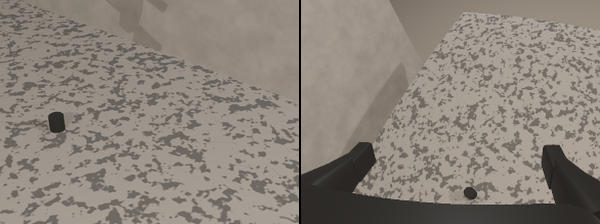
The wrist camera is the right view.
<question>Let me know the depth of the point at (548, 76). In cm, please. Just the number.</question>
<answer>38.5</answer>
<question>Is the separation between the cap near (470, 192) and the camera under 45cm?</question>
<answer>Yes</answer>
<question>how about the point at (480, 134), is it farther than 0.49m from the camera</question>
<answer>No</answer>
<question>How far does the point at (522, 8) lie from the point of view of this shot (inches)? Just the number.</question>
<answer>70.2</answer>
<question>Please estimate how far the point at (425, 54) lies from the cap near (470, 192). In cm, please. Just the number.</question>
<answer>162.3</answer>
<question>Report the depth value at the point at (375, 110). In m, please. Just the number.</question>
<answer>0.788</answer>
